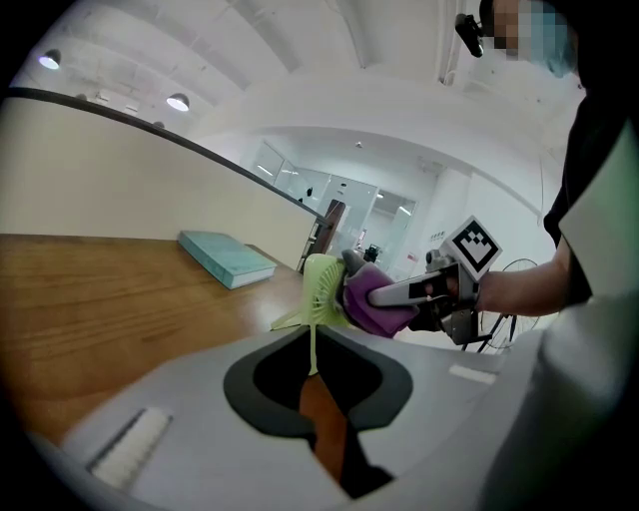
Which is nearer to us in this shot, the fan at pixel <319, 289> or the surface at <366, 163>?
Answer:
The fan at pixel <319, 289> is in front.
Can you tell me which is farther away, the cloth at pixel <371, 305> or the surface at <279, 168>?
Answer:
Looks like the surface at <279, 168>.
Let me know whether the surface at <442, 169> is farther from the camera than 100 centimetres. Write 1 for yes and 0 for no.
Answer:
1
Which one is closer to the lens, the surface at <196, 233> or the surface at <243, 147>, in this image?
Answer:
That's the surface at <196, 233>.
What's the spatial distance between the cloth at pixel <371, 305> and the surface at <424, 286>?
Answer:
My estimate is 8 centimetres.
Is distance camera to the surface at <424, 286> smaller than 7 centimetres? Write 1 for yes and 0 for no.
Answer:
0
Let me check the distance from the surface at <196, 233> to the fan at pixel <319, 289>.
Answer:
Around 41 centimetres, point to point.
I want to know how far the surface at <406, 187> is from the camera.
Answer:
Looks like 290 centimetres.
